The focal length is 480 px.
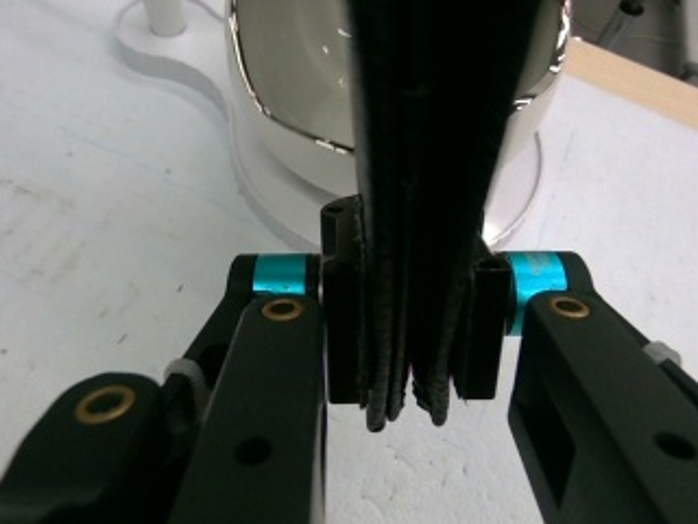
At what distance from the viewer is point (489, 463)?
0.620 feet

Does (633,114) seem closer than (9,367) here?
No

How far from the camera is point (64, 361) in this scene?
0.192 m

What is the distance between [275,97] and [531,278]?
0.135 m

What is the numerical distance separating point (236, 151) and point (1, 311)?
0.123 metres

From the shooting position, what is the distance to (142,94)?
0.866 feet

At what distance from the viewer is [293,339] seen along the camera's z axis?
0.229 ft

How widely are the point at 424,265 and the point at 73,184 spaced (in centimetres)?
22.0

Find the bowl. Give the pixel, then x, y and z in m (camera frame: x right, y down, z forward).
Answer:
(278, 75), at (-0.030, -0.078, 0.200)

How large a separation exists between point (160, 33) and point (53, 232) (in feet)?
0.425

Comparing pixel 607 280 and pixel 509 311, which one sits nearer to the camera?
pixel 509 311

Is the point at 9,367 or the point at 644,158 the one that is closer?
the point at 9,367

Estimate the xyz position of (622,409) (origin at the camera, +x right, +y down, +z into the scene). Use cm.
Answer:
(3.3, 1.7, 5.5)

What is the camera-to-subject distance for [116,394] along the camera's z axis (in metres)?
0.061

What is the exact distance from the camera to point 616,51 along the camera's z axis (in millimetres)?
1044

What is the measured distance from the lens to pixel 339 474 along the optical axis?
182 millimetres

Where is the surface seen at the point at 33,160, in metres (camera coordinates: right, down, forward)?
(-0.156, -0.050, 0.236)

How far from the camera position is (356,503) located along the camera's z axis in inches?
7.00
